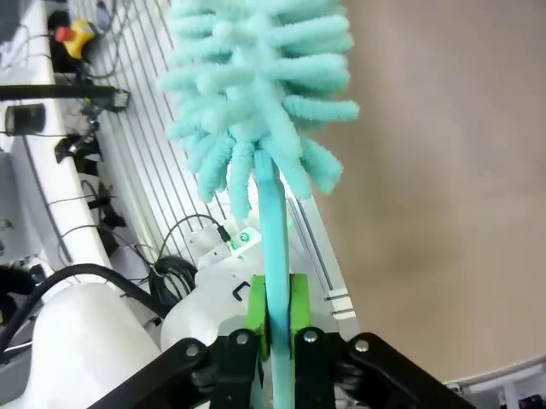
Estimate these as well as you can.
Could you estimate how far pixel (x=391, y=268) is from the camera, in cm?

32.6 cm

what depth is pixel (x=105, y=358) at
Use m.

0.193 m

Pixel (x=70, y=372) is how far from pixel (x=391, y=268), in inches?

13.0 in

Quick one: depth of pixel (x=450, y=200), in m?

0.284 m

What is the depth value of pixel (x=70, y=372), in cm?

17.8 cm

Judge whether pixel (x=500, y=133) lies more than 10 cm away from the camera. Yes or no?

yes

